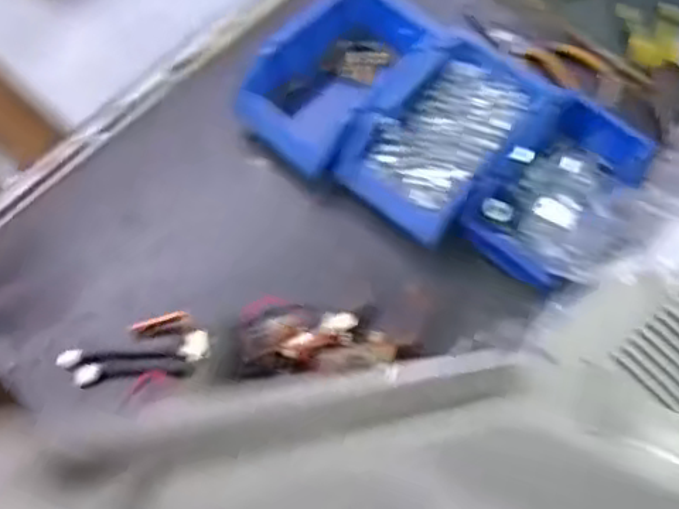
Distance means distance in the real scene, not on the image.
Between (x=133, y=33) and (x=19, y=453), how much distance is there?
0.743m

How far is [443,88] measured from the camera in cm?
80.8

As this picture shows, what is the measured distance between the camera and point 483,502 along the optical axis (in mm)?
510

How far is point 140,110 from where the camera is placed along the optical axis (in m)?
0.856

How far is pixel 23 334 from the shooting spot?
0.771 m

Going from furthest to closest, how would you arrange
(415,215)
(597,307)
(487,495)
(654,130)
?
(654,130) > (415,215) > (597,307) > (487,495)

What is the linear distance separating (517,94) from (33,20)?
49.9 cm

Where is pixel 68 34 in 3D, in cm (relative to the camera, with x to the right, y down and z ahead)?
(-28.1, -22.9, 92.3)

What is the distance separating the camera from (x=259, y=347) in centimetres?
74.5

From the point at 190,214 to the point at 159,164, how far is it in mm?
58

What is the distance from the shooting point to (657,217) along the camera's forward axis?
653 millimetres

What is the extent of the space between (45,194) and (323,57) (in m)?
0.289

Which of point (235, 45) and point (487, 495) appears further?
point (235, 45)

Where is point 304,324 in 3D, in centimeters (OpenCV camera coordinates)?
(-2.9, 5.9, 74.9)

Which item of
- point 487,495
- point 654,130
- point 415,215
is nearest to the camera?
point 487,495

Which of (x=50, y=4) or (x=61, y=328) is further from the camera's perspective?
(x=50, y=4)

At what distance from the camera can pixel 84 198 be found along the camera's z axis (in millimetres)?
826

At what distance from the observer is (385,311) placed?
2.612 ft

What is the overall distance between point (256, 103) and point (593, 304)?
360mm

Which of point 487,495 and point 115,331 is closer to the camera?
point 487,495

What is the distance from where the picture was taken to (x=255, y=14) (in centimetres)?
89.5

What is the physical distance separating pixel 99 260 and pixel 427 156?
313mm

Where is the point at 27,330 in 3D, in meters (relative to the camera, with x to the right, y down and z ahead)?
(-0.268, 0.065, 0.775)
